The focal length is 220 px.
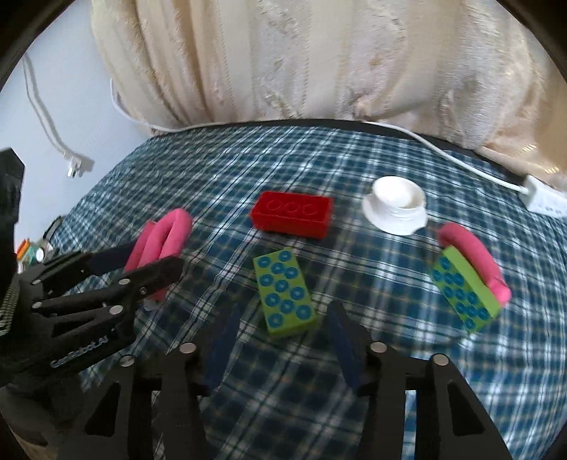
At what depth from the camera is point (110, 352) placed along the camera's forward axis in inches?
2.67

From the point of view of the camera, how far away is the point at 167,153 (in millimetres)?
398

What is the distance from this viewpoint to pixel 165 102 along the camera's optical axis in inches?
15.73

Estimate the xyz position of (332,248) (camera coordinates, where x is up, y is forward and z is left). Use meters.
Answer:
(0.001, 0.173, -0.039)

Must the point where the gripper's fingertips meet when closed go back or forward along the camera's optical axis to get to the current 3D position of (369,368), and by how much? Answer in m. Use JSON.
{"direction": "back", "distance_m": 0.062}

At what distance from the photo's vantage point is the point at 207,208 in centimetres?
23.6

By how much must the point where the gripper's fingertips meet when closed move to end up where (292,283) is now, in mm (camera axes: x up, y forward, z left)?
(14, 13, -4)

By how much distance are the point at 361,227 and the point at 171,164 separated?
35.6 centimetres

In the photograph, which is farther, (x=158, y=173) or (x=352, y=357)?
(x=158, y=173)

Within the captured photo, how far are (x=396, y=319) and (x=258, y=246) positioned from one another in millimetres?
124

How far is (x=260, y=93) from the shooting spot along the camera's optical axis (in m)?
0.352

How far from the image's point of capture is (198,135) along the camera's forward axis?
424mm

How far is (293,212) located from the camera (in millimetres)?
177

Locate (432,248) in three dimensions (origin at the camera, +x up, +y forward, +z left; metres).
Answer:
(0.001, 0.156, -0.126)

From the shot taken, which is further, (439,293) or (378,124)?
(378,124)

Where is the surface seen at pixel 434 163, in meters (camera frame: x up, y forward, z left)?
(0.119, 0.234, -0.207)

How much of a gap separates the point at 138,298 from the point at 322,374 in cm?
11.5

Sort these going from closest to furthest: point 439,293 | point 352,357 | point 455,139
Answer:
point 352,357 < point 439,293 < point 455,139

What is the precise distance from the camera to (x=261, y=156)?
29.0 cm

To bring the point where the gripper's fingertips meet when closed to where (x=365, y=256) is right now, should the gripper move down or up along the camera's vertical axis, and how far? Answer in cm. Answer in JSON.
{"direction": "up", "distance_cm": 3.1}

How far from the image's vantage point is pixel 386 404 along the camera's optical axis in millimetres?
47

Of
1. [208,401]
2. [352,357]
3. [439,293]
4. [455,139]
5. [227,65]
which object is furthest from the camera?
[227,65]

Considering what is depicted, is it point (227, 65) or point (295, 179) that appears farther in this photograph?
point (227, 65)

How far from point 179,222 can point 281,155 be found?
0.597 feet

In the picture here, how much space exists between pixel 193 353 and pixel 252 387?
0.197 feet

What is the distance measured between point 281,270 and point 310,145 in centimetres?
22.2

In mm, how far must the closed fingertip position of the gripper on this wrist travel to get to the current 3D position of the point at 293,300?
8
